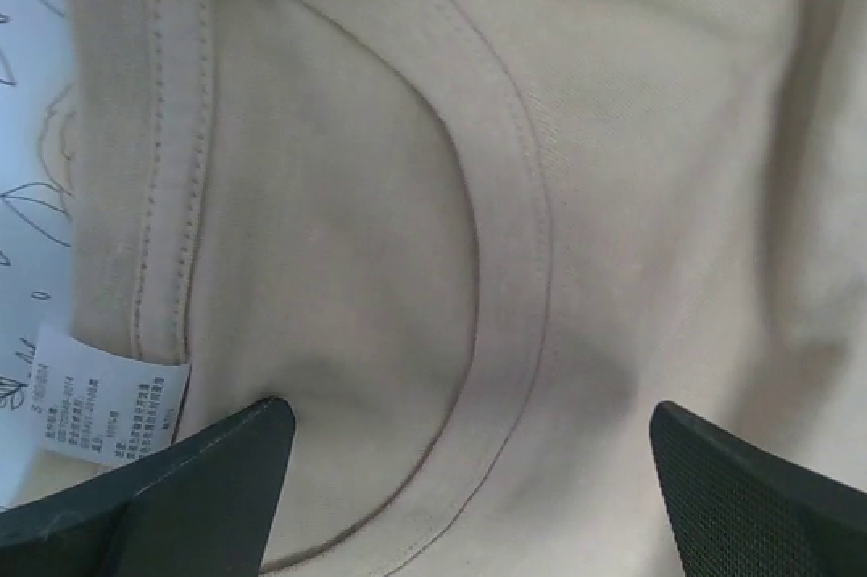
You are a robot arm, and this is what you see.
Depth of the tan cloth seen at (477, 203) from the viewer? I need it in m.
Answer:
0.139 metres
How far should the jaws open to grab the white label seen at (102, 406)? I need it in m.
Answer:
0.031 metres
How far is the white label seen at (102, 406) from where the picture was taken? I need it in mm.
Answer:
137 millimetres
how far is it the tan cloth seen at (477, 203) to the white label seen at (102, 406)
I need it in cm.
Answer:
9.3 centimetres
